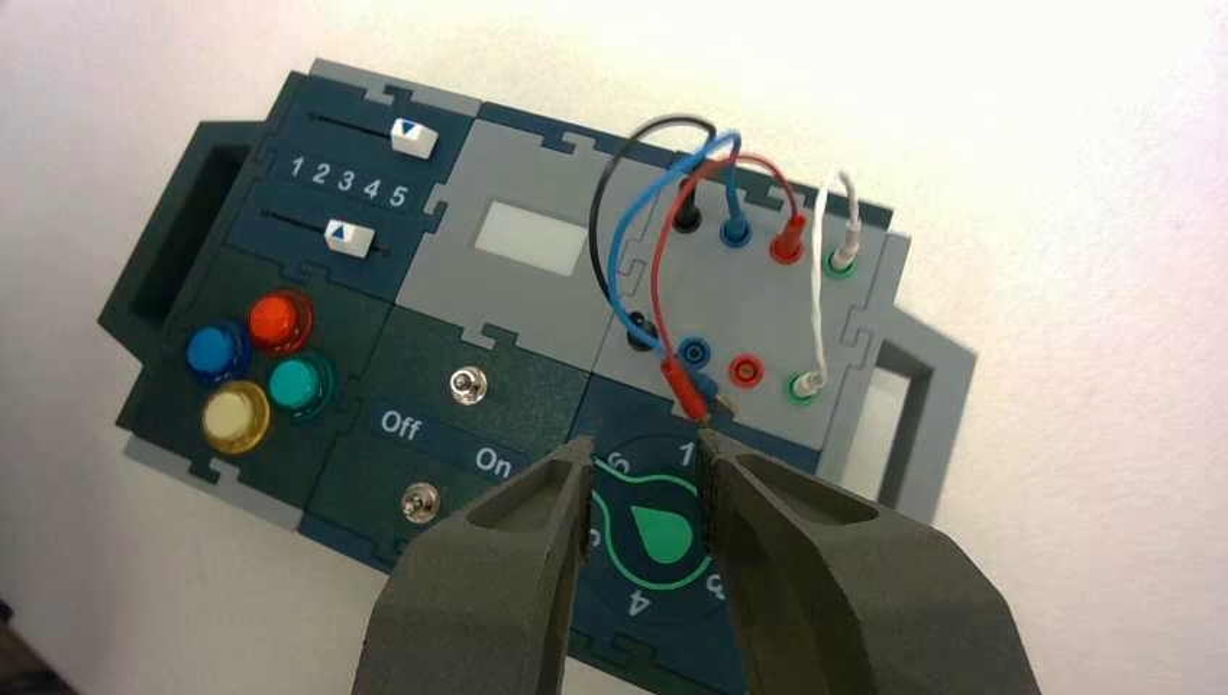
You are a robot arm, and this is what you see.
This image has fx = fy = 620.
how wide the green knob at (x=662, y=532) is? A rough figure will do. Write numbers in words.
Two centimetres.

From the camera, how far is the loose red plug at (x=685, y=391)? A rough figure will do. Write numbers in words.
Twenty-four centimetres.

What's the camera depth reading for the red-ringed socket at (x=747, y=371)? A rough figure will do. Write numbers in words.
Twenty-five centimetres.

